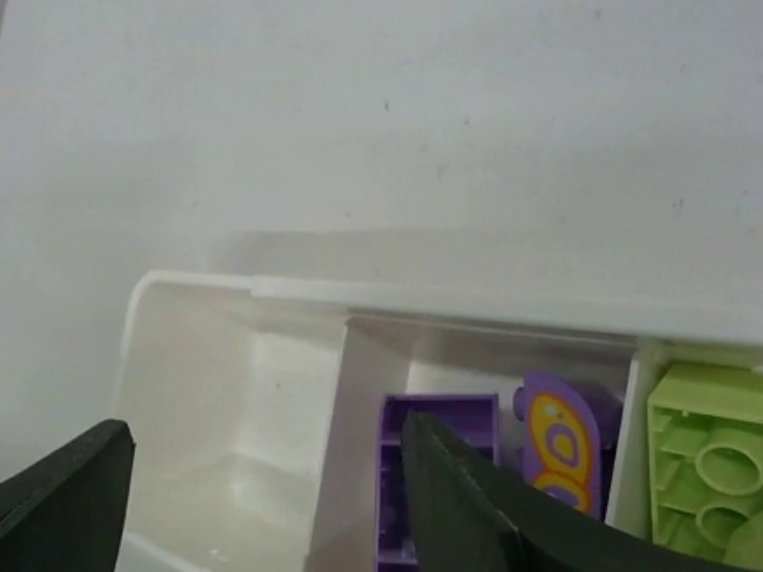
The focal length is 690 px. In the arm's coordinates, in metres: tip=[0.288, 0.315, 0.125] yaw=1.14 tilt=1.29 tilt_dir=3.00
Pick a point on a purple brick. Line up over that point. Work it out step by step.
Purple brick: at (392, 508)
Where the gripper would land: (498, 466)
Gap right in the picture ~ -0.005 m
Gap up in the picture ~ -0.015 m
Picture right, in the arm's axes = (cos(yaw), sin(yaw)) = (cos(1.14), sin(1.14)) = (0.418, 0.909)
Picture up, in the arm's axes = (-sin(yaw), cos(yaw)) = (-0.909, 0.418)
Move = gap right * picture right + gap up * picture up = -0.005 * (0.418, 0.909) + (-0.015) * (-0.909, 0.418) = (0.012, -0.011) m
New position = tip + move = (0.288, 0.315) + (0.012, -0.011) = (0.300, 0.304) m
Distance to move = sqrt(0.012**2 + (-0.011)**2) = 0.016 m
Lined up before the move (within 0.02 m)? 0.016 < 0.02, so yes
